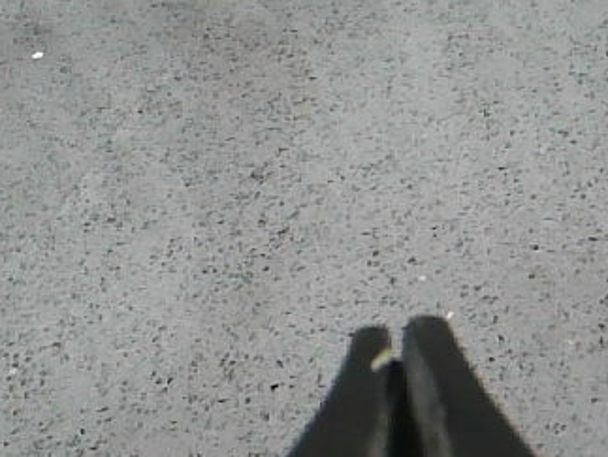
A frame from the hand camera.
What's the distance to the spot at pixel (304, 147) from the camera position in cm? A rough figure will do.
The estimated depth of the spot at pixel (304, 147) from the camera is 40 centimeters.

What's the distance to the spot at pixel (46, 378) from the camera position in cm? A rough figure will do.
The estimated depth of the spot at pixel (46, 378) from the camera is 36 centimeters.

What's the distance to the spot at pixel (420, 299) from the camera position in cm? A rough figure will do.
The estimated depth of the spot at pixel (420, 299) from the camera is 33 centimeters.

What's the distance to the spot at pixel (462, 0) from the camera position in cm? A rough figure will do.
The estimated depth of the spot at pixel (462, 0) from the camera is 43 centimeters.

What's the distance to the spot at pixel (110, 209) from the camera position in cm? A rough figure will do.
The estimated depth of the spot at pixel (110, 209) from the camera is 41 centimeters.

What's the distance to the spot at pixel (230, 31) from the camera position in cm? A rough figure will do.
The estimated depth of the spot at pixel (230, 31) from the camera is 47 centimeters.

In this picture, how far from the camera is the spot at pixel (149, 439) in cm? A rough figure will do.
The camera is separated from the spot at pixel (149, 439) by 33 centimeters.

